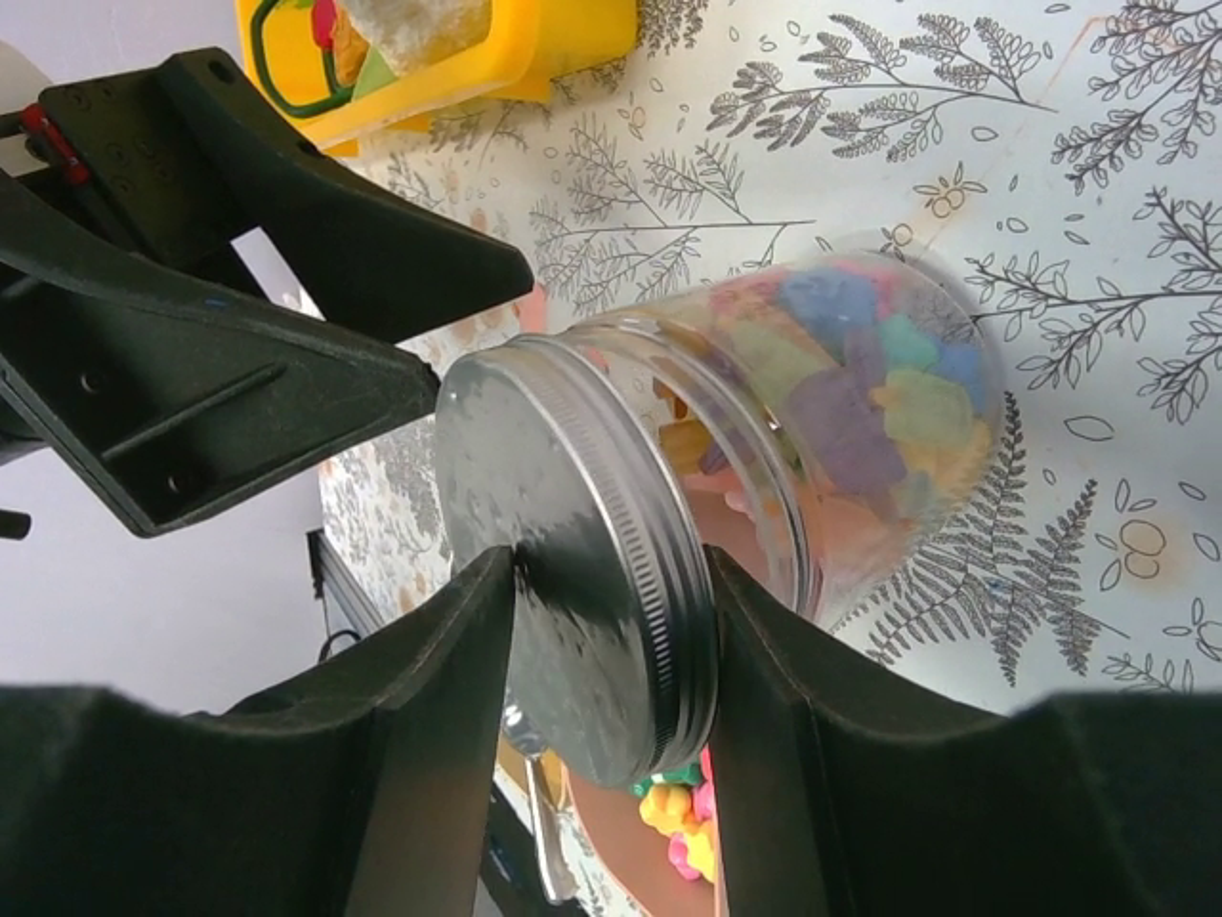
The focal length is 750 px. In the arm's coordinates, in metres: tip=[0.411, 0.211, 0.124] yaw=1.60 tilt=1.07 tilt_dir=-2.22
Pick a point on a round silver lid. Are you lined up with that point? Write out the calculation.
Round silver lid: at (548, 469)
Where the gripper would land if lowered vertically: (604, 563)
Error right in the image ≈ 0.009 m (measured parallel to the ground, though from here the point appears left of the landing spot)
Error up in the image ≈ 0.025 m
Image right, in the arm's axes = (cos(yaw), sin(yaw)) = (cos(1.60), sin(1.60)) = (-0.029, 1.000)
Image up, in the arm's axes = (-sin(yaw), cos(yaw)) = (-1.000, -0.029)
Move = error right × image right + error up × image up = 0.009 × (-0.029, 1.000) + 0.025 × (-1.000, -0.029) = (-0.025, 0.008) m
Goal = tip + move = (0.411, 0.211) + (-0.025, 0.008) = (0.386, 0.219) m
Distance to move = √((-0.025)² + 0.008²) = 0.026 m
Lined up (within 0.02 m)? 0.026 ≥ 0.02, so no
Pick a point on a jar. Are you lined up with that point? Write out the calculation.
Jar: at (795, 419)
Where the gripper would land if lowered vertically: (604, 563)
Error right in the image ≈ 0.020 m
Error up in the image ≈ 0.029 m
Image right, in the arm's axes = (cos(yaw), sin(yaw)) = (cos(1.60), sin(1.60)) = (-0.029, 1.000)
Image up, in the arm's axes = (-sin(yaw), cos(yaw)) = (-1.000, -0.029)
Move = error right × image right + error up × image up = 0.020 × (-0.029, 1.000) + 0.029 × (-1.000, -0.029) = (-0.030, 0.019) m
Goal = tip + move = (0.411, 0.211) + (-0.030, 0.019) = (0.381, 0.230) m
Distance to move = √((-0.030)² + 0.019²) = 0.036 m
Lined up (within 0.02 m)? 0.036 ≥ 0.02, so no
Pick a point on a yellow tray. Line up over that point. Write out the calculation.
Yellow tray: at (541, 39)
Where the gripper would land if lowered vertically: (604, 563)
Error right in the image ≈ -0.124 m
Error up in the image ≈ 0.126 m
Image right, in the arm's axes = (cos(yaw), sin(yaw)) = (cos(1.60), sin(1.60)) = (-0.029, 1.000)
Image up, in the arm's axes = (-sin(yaw), cos(yaw)) = (-1.000, -0.029)
Move = error right × image right + error up × image up = -0.124 × (-0.029, 1.000) + 0.126 × (-1.000, -0.029) = (-0.122, -0.128) m
Goal = tip + move = (0.411, 0.211) + (-0.122, -0.128) = (0.289, 0.083) m
Distance to move = √((-0.122)² + (-0.128)²) = 0.177 m
Lined up already (within 0.02 m)? 0.177 ≥ 0.02, so no
